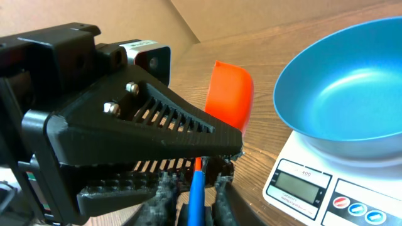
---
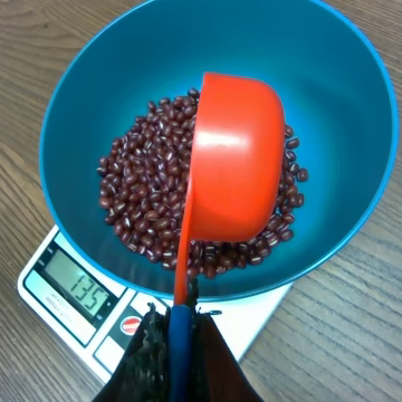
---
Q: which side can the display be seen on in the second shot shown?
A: Left
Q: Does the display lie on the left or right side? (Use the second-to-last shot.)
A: Right
